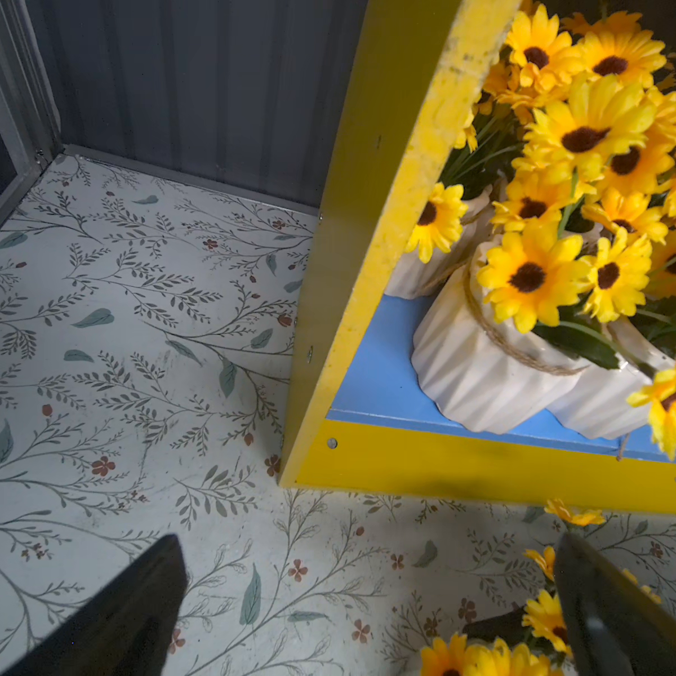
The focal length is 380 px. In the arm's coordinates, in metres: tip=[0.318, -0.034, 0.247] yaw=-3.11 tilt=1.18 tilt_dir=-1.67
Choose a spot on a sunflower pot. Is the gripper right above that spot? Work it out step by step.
Sunflower pot: pixel (486, 390)
Where the gripper would land: (266, 627)
Error right in the picture ≈ 0.084 m
Error up in the picture ≈ 0.088 m
Picture right, in the arm's axes = (cos(yaw), sin(yaw)) = (cos(-3.11), sin(-3.11)) = (-1.000, -0.032)
Picture up, in the arm's axes = (-sin(yaw), cos(yaw)) = (0.032, -1.000)
Move = error right · picture right + error up · picture up = 0.084 · (-1.000, -0.032) + 0.088 · (0.032, -1.000) = (-0.081, -0.091) m
Goal = tip + move = (0.318, -0.034) + (-0.081, -0.091) = (0.237, -0.125) m
Distance to move = √((-0.081)² + (-0.091)²) = 0.122 m
Lined up (within 0.02 m)? 0.122 ≥ 0.02, so no
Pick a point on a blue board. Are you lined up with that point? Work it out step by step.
Blue board: pixel (381, 397)
Where the gripper would land: (266, 627)
Error right in the picture ≈ 0.037 m
Error up in the picture ≈ 0.098 m
Picture right, in the arm's axes = (cos(yaw), sin(yaw)) = (cos(-3.11), sin(-3.11)) = (-1.000, -0.032)
Picture up, in the arm's axes = (-sin(yaw), cos(yaw)) = (0.032, -1.000)
Move = error right · picture right + error up · picture up = 0.037 · (-1.000, -0.032) + 0.098 · (0.032, -1.000) = (-0.034, -0.099) m
Goal = tip + move = (0.318, -0.034) + (-0.034, -0.099) = (0.284, -0.133) m
Distance to move = √((-0.034)² + (-0.099)²) = 0.105 m
Lined up (within 0.02 m)? 0.105 ≥ 0.02, so no
